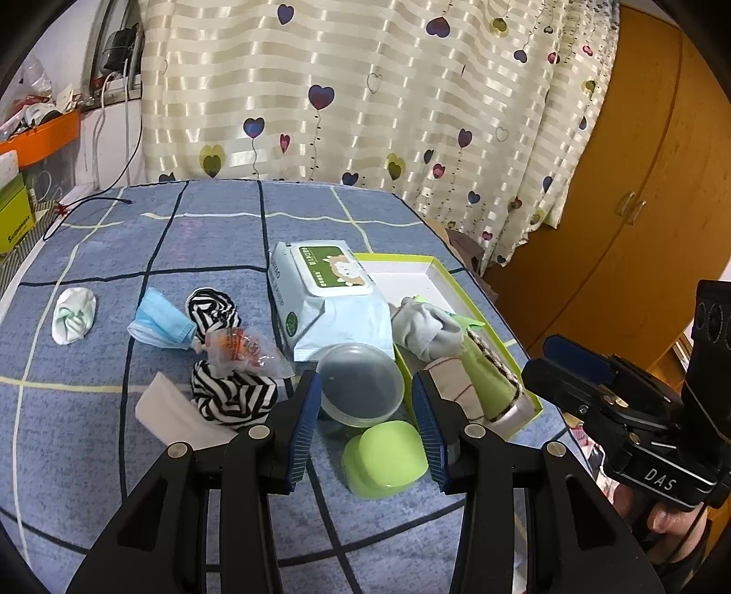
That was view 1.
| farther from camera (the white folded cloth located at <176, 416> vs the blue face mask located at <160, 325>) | blue face mask |
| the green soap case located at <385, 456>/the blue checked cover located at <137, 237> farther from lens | blue checked cover |
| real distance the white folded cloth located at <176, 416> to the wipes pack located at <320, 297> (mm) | 160 |
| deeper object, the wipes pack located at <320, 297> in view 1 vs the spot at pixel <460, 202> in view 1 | spot at pixel <460, 202> in view 1 |
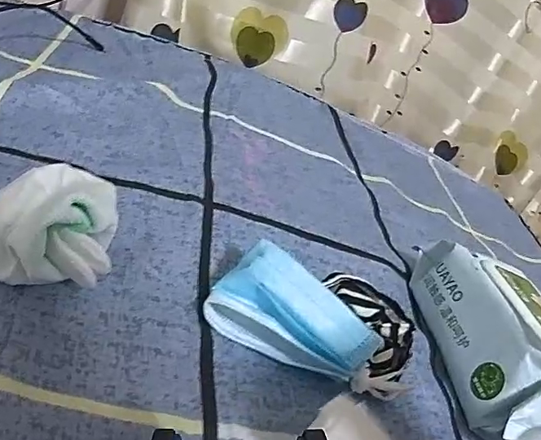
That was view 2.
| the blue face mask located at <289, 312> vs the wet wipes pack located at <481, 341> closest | blue face mask |
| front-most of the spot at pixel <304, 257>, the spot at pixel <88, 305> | spot at pixel <88, 305> |
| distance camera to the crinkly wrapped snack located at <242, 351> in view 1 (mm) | 217 |
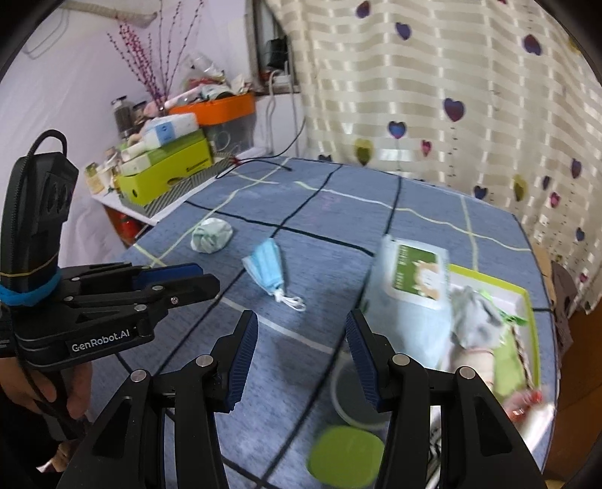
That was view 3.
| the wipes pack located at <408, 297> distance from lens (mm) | 190 |
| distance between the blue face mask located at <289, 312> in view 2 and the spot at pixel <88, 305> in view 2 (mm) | 98 |
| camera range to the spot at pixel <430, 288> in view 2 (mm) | 350 |
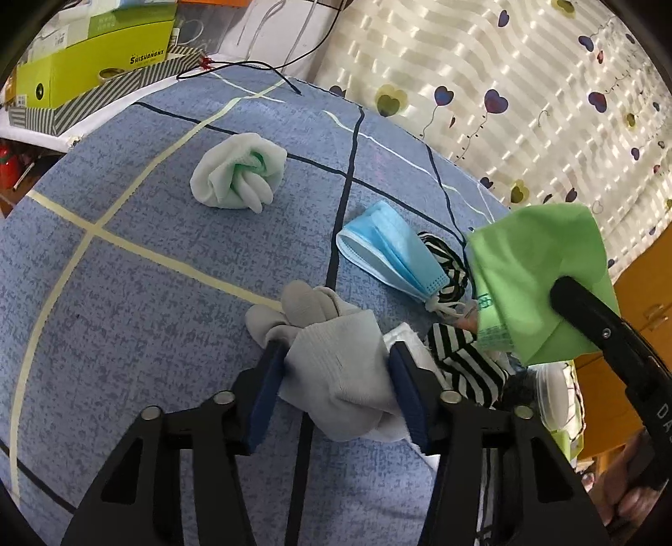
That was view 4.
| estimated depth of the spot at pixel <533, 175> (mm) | 539 |
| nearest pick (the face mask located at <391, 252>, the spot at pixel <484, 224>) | face mask located at <391, 252> |
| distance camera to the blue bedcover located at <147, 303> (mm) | 111 |
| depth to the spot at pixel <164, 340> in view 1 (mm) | 218 |
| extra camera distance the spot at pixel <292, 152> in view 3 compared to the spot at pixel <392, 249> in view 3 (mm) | 495 |
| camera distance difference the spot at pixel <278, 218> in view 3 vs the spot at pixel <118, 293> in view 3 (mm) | 307 |
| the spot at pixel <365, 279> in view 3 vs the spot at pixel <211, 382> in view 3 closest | spot at pixel <211, 382> in view 3 |
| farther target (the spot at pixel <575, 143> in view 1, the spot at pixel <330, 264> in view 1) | spot at pixel <575, 143> in view 1 |
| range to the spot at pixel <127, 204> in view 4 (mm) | 129 |
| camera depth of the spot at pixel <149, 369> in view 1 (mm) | 206 |
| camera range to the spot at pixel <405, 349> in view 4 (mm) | 103 |
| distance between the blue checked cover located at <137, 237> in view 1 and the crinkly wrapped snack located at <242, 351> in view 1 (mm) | 300 |
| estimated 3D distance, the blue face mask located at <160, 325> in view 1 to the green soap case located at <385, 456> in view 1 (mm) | 229 |
